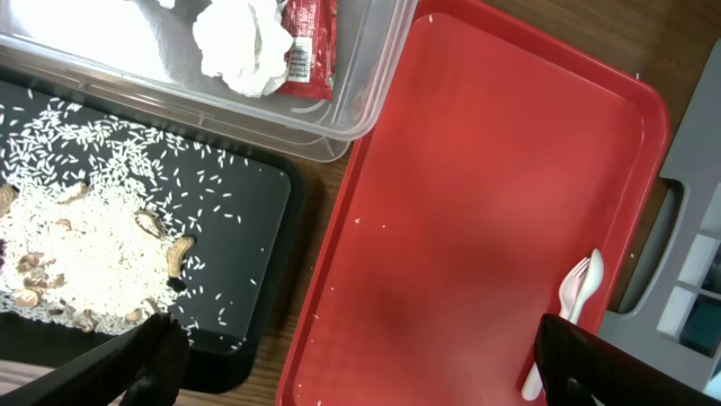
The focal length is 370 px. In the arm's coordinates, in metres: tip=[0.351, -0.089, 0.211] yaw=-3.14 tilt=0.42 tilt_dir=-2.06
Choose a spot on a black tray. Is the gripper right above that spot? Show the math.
Black tray: pixel (243, 252)
Where the gripper would land: (305, 221)
Offset right in the picture ≈ -0.051 m
Offset up in the picture ≈ -0.025 m
Picture right, in the arm's axes = (cos(yaw), sin(yaw)) = (cos(-3.14), sin(-3.14)) = (-1.000, -0.002)
Picture up, in the arm's axes = (-sin(yaw), cos(yaw)) = (0.002, -1.000)
Move = offset right * picture right + offset up * picture up = -0.051 * (-1.000, -0.002) + (-0.025) * (0.002, -1.000) = (0.051, 0.025) m
New position = tip + move = (0.351, -0.089) + (0.051, 0.025) = (0.402, -0.064) m
Distance to move = sqrt(0.051^2 + 0.025^2) = 0.057 m
Lined up (within 0.02 m)? 0.057 >= 0.02, so no
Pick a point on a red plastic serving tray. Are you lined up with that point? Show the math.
Red plastic serving tray: pixel (507, 161)
Where the gripper would land: (305, 221)
Offset right in the picture ≈ 0.187 m
Offset up in the picture ≈ 0.054 m
Picture right, in the arm's axes = (cos(yaw), sin(yaw)) = (cos(-3.14), sin(-3.14)) = (-1.000, -0.002)
Picture up, in the arm's axes = (-sin(yaw), cos(yaw)) = (0.002, -1.000)
Move = offset right * picture right + offset up * picture up = 0.187 * (-1.000, -0.002) + 0.054 * (0.002, -1.000) = (-0.187, -0.054) m
New position = tip + move = (0.351, -0.089) + (-0.187, -0.054) = (0.164, -0.143) m
Distance to move = sqrt((-0.187)^2 + (-0.054)^2) = 0.195 m
Lined up (within 0.02 m)? 0.195 >= 0.02, so no
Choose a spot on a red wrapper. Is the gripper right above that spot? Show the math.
Red wrapper: pixel (309, 18)
Where the gripper would land: (305, 221)
Offset right in the picture ≈ 0.000 m
Offset up in the picture ≈ 0.157 m
Picture right, in the arm's axes = (cos(yaw), sin(yaw)) = (cos(-3.14), sin(-3.14)) = (-1.000, -0.002)
Picture up, in the arm's axes = (-sin(yaw), cos(yaw)) = (0.002, -1.000)
Move = offset right * picture right + offset up * picture up = 0.000 * (-1.000, -0.002) + 0.157 * (0.002, -1.000) = (0.000, -0.157) m
New position = tip + move = (0.351, -0.089) + (0.000, -0.157) = (0.351, -0.246) m
Distance to move = sqrt(0.000^2 + (-0.157)^2) = 0.157 m
Lined up (within 0.02 m)? 0.157 >= 0.02, so no
